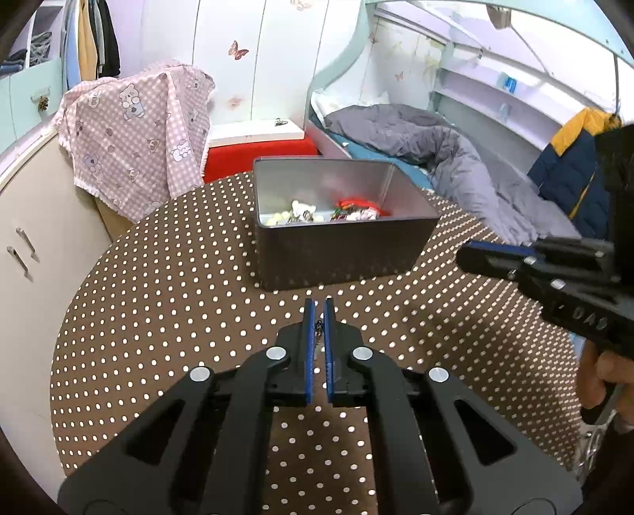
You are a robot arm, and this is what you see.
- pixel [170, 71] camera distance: 55.4 centimetres
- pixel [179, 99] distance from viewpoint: 61.5 centimetres
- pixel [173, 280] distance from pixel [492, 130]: 200.2 centimetres
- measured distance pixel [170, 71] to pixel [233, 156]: 66.5 centimetres
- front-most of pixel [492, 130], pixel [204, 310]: pixel [204, 310]
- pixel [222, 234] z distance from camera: 22.4 centimetres
